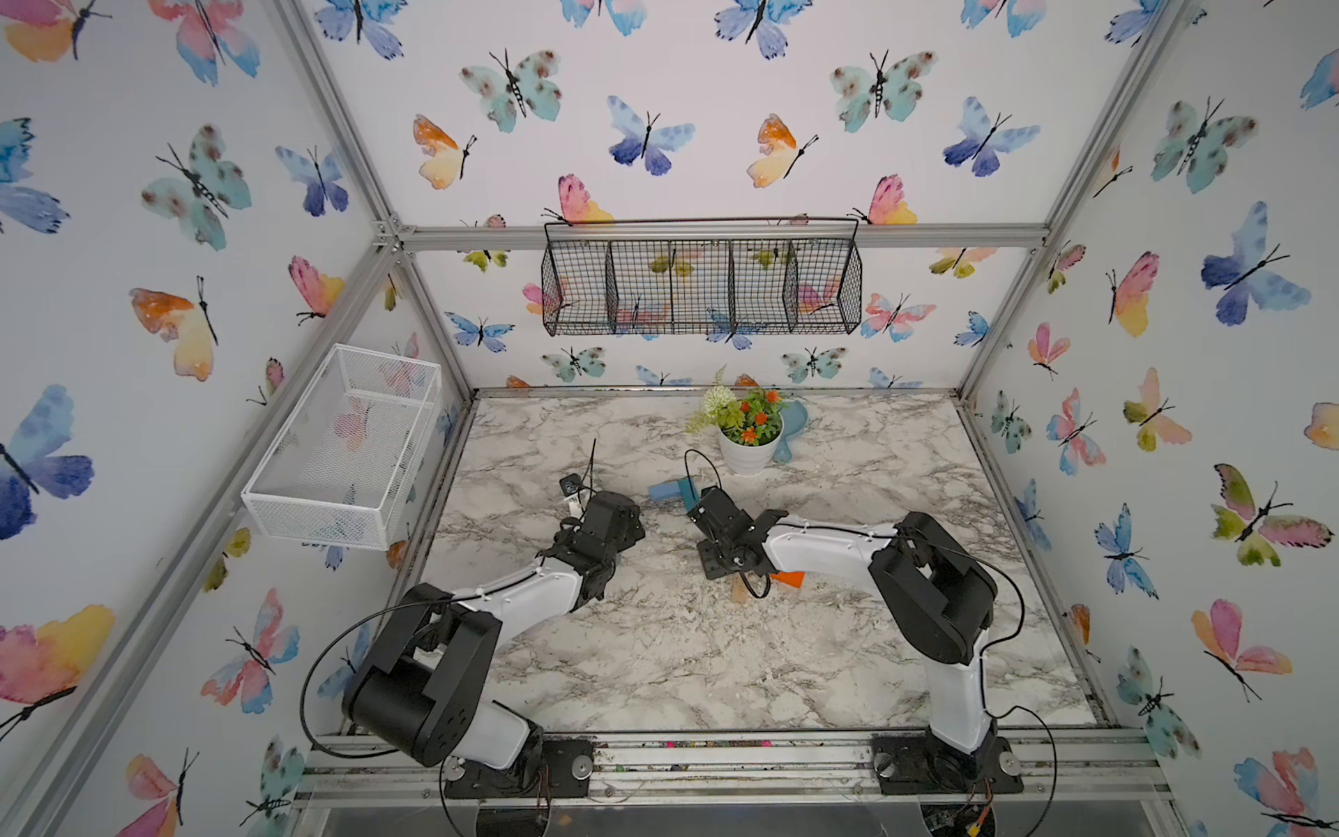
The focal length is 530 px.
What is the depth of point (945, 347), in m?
1.186
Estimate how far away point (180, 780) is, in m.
0.574
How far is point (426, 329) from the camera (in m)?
1.088
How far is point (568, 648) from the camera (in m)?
0.872
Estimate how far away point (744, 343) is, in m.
1.186
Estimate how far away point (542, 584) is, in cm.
58.9
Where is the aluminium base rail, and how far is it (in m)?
(655, 761), 0.771 m
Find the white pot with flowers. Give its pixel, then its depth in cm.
(751, 423), 98.9 cm
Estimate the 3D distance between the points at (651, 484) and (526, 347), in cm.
43.7
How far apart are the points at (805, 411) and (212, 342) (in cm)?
100.7
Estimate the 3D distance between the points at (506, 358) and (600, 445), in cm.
30.6
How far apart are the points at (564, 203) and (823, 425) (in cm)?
69.1
